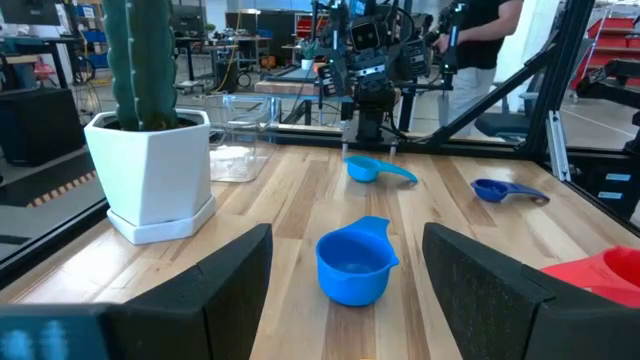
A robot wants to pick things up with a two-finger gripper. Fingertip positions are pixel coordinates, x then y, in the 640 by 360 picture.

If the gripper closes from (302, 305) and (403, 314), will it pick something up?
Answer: No

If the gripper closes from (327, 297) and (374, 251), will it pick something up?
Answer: No

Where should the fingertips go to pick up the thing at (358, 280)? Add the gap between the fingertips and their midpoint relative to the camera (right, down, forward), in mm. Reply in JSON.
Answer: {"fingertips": [[314, 260], [399, 277]], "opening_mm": 90, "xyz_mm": [35, 89, 337]}

